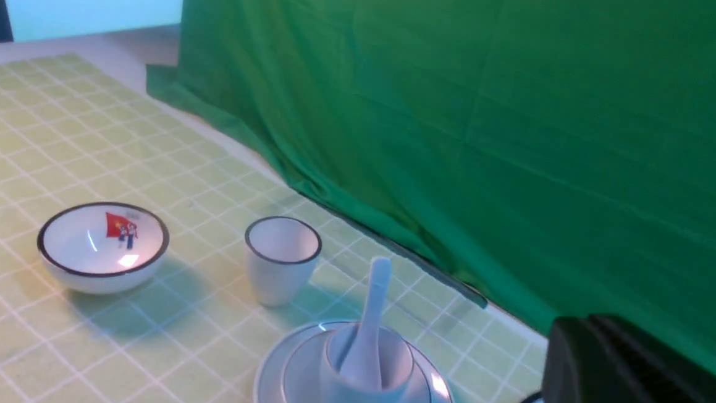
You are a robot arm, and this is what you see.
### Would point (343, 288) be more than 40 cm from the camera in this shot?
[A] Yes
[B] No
A

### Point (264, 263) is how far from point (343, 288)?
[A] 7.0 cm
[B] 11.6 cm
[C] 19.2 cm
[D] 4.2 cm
B

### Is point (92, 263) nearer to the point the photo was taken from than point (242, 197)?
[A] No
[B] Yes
B

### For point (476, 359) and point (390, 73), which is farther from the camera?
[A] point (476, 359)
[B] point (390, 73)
B

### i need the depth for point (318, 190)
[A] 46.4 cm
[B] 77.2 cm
B

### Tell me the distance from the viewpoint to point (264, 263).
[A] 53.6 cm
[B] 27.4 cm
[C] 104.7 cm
A

